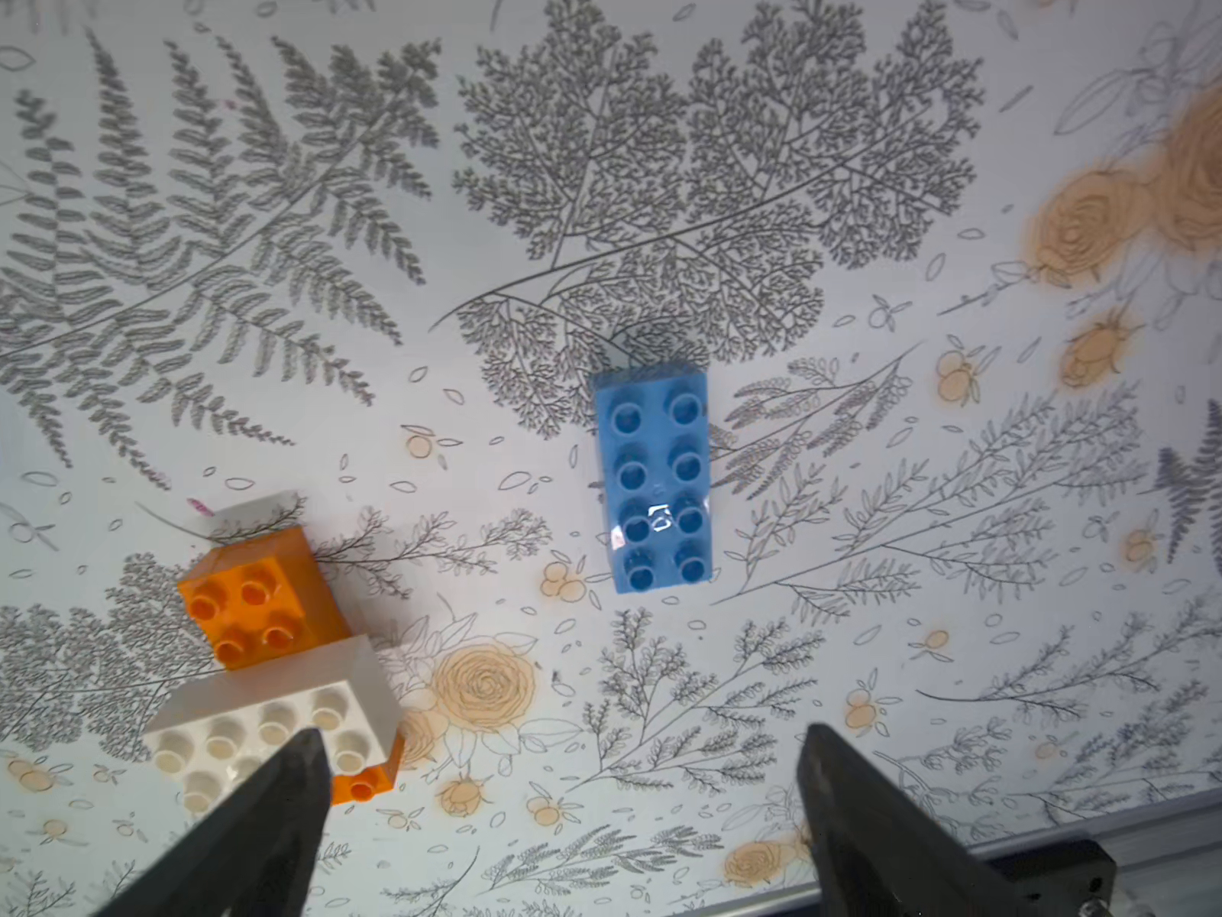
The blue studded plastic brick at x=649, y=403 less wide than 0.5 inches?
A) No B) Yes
A
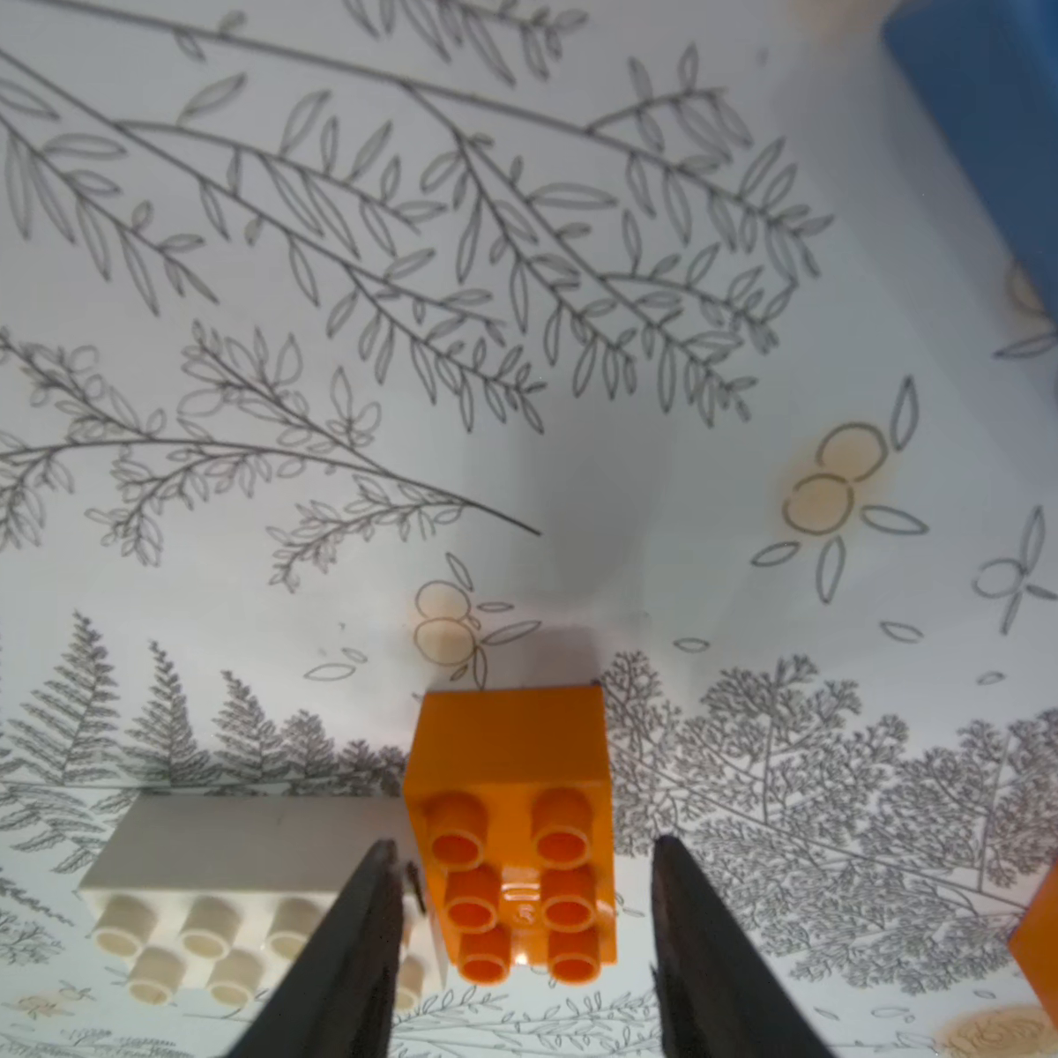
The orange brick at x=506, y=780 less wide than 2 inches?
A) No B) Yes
B
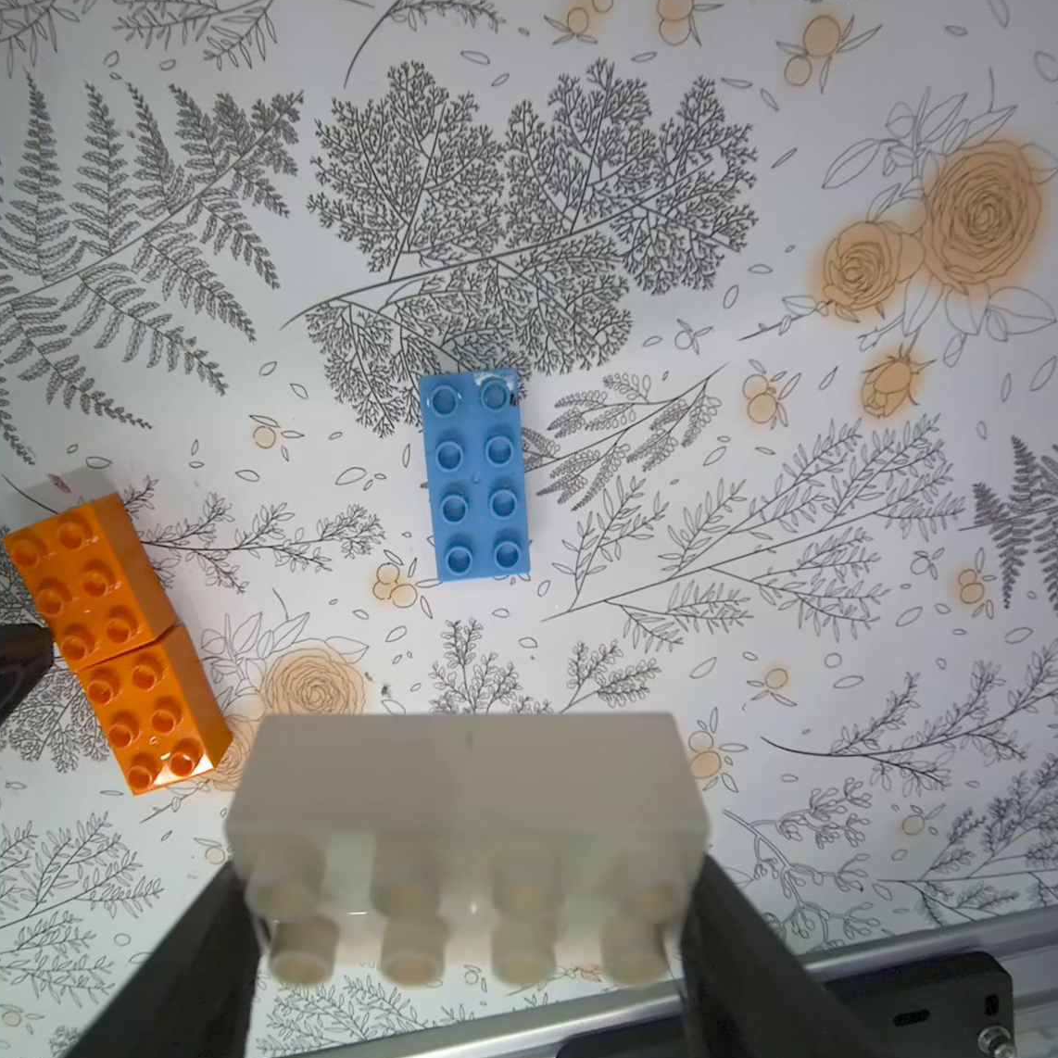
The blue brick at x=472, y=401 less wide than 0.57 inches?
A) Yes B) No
B
